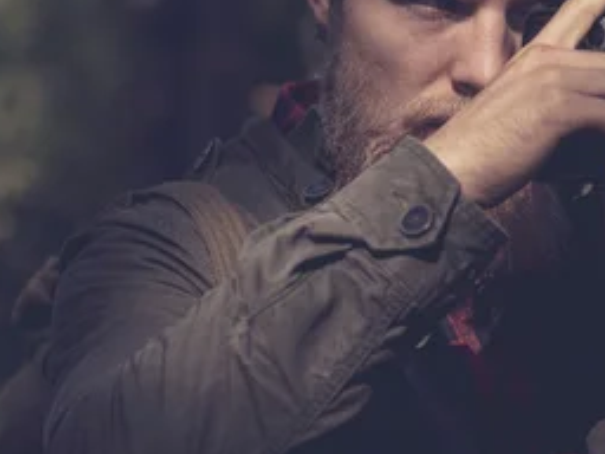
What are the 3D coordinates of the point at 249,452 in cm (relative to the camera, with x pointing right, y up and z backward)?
(-6, -27, -291)

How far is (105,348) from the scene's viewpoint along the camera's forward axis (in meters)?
3.10

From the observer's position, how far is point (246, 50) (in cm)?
1488

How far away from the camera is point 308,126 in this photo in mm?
3499

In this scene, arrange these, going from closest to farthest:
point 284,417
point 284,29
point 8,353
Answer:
point 284,417
point 284,29
point 8,353

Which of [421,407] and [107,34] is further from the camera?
[107,34]

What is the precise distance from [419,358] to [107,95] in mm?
24629

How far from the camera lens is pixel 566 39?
3.08 m

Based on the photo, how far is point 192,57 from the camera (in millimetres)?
15498

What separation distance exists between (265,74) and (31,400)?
60.1 ft

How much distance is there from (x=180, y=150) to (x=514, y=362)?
37.6ft

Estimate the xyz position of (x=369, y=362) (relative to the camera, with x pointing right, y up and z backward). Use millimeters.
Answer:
(83, -167, -2946)

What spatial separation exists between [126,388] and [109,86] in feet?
83.3

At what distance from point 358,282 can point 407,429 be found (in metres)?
0.36

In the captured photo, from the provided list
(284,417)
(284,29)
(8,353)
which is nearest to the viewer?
(284,417)

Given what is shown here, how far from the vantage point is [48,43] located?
2946cm

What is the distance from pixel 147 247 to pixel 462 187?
1.59 ft

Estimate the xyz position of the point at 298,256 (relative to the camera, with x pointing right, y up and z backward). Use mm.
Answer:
(-4, -36, -2957)

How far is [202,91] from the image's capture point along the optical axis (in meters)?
14.7

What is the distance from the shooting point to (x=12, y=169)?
34609 millimetres

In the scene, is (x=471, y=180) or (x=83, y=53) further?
(x=83, y=53)

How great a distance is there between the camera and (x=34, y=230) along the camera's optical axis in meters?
24.1
